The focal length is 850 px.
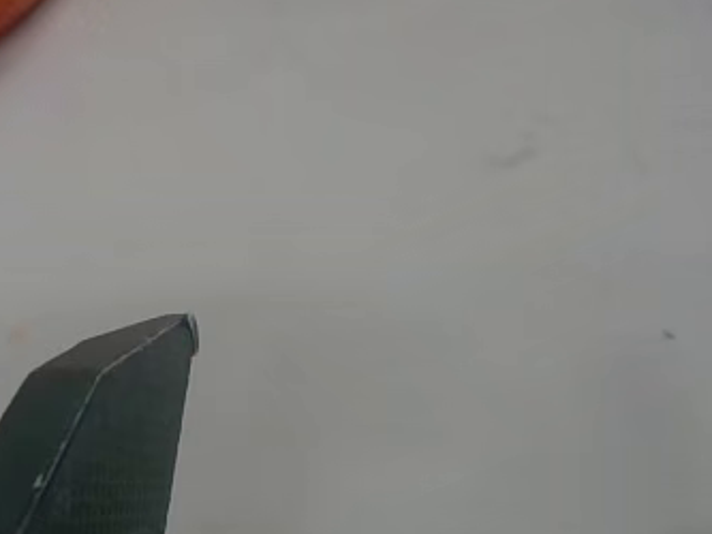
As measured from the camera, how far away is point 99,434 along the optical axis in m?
0.072

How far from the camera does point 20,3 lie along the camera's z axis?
234mm

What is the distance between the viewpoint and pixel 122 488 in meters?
0.077

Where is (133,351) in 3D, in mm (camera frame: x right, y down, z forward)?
(-22, 8, 83)

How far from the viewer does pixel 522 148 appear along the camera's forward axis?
17.2cm

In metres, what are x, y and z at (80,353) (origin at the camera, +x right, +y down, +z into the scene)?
(-0.026, 0.008, 0.082)

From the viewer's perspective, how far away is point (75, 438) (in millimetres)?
68

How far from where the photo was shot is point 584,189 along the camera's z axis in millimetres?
162

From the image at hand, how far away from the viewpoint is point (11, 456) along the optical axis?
66 millimetres

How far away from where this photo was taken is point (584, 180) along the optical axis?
6.41 inches

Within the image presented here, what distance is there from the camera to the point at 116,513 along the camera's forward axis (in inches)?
2.94
